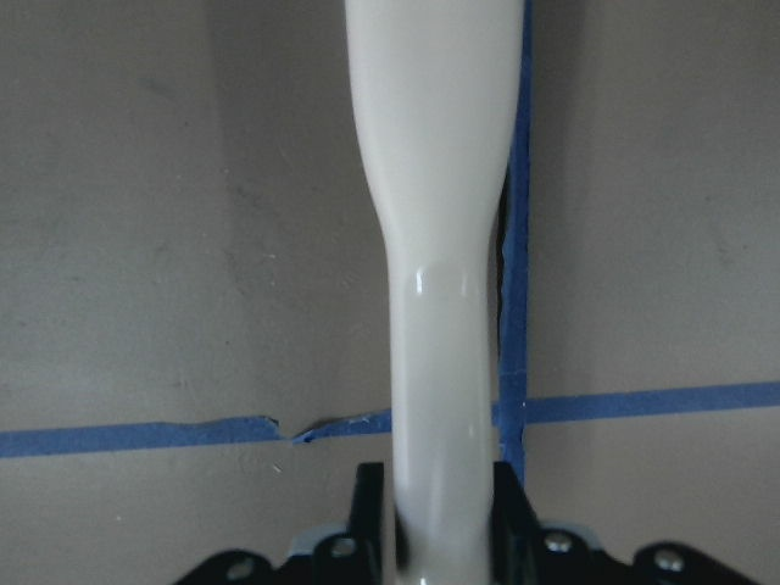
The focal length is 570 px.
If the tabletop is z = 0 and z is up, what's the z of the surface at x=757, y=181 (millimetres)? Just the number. 0
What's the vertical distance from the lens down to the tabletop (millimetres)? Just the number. 180
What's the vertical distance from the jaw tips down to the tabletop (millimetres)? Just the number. 42
